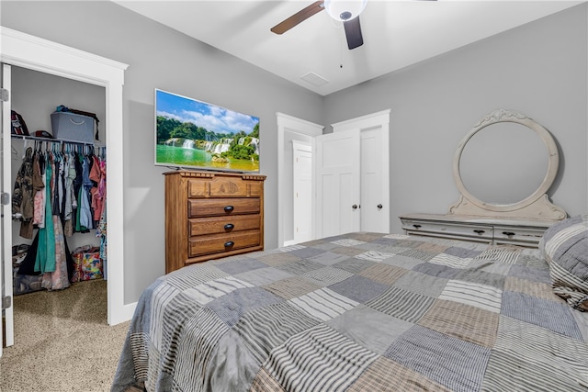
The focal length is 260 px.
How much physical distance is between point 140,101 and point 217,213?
48.4 inches

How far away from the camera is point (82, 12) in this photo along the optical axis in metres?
2.02

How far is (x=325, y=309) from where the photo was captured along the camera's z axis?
76 cm

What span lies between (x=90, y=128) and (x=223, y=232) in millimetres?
2245

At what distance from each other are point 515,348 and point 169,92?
288cm

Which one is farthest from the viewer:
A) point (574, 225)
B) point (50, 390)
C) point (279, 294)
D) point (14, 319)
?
point (14, 319)

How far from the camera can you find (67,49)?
1920 mm

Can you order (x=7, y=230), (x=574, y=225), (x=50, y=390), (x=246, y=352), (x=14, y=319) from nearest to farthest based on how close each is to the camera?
(x=246, y=352) < (x=574, y=225) < (x=50, y=390) < (x=7, y=230) < (x=14, y=319)

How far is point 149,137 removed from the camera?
238 cm

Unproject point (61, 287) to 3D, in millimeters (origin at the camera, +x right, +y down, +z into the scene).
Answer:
(-2528, 997, 2771)

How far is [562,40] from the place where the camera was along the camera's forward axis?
230cm

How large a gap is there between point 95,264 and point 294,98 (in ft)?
11.1

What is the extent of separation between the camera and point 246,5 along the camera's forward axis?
2.21m

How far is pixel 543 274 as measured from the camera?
3.40 ft

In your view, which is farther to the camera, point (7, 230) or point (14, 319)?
point (14, 319)

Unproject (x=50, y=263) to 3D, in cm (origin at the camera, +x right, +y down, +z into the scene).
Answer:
(-258, 71, 271)

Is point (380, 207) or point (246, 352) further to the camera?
point (380, 207)

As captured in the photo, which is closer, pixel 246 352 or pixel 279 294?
pixel 246 352

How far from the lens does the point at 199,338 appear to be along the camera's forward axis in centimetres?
70

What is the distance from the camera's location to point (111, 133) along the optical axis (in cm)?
213

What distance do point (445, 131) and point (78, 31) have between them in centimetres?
363

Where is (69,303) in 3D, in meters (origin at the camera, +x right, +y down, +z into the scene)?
(-2.16, 1.03, 2.45)

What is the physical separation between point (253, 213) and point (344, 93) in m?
2.47
